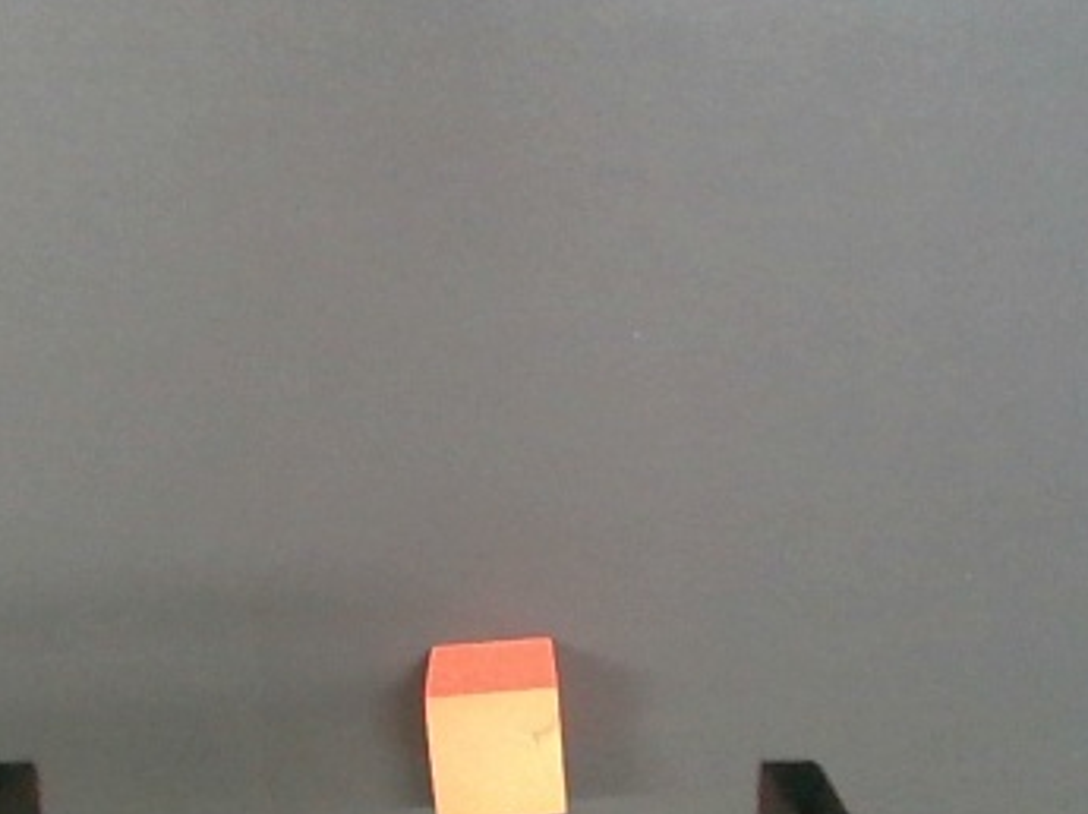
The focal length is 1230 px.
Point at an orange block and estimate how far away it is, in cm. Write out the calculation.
Pixel: (493, 692)
Endpoints: (430, 736), (559, 726)
Span in the image = sqrt((559 - 430)^2 + (736 - 726)^2) = 129 px
Physical span: about 5.9 cm
Distance from the camera = focal length * physical span / span in the image = 1230 * 5.9 / 129 = 56.3 cm
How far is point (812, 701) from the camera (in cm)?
60.3
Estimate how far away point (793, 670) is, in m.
0.601
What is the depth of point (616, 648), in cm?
60.1
